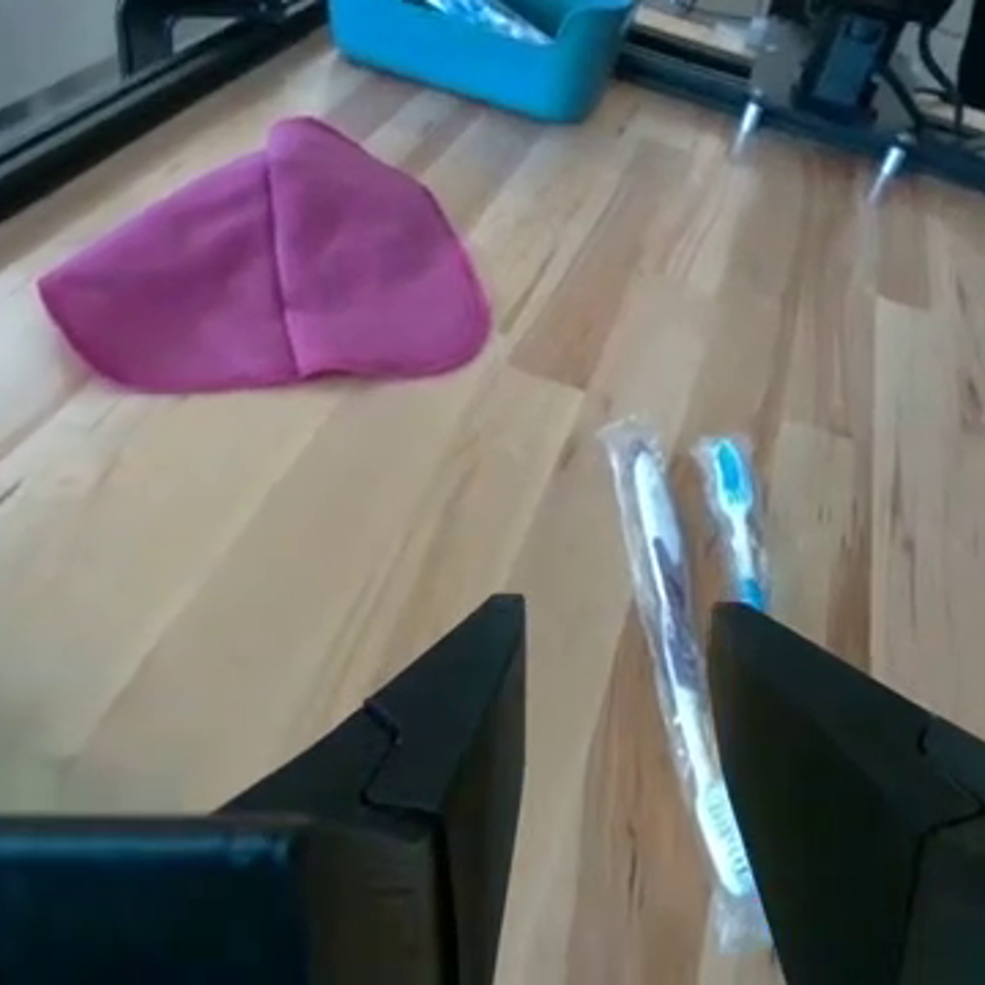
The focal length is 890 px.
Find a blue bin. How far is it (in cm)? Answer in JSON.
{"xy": [543, 80], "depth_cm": 56.0}
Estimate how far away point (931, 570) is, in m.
0.356
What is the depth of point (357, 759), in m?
0.067
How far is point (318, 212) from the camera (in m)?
0.423
